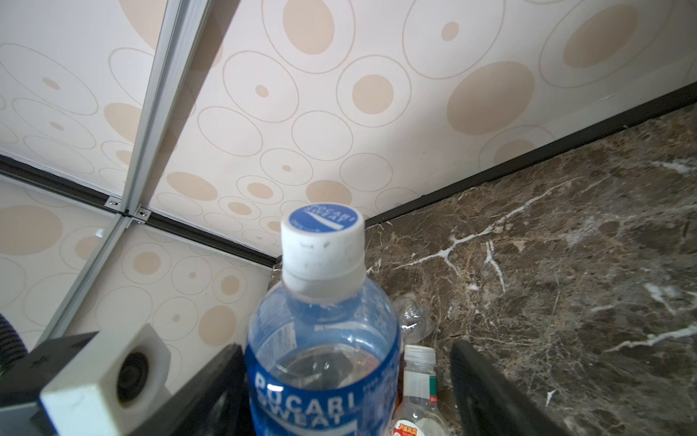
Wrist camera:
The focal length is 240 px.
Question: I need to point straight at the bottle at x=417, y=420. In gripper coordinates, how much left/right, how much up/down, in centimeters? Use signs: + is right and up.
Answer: [8.2, -23.4]

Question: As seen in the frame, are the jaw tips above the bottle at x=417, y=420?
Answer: yes

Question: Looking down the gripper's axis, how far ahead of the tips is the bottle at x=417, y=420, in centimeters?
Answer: 8.8

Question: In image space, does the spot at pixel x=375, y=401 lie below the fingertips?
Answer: yes

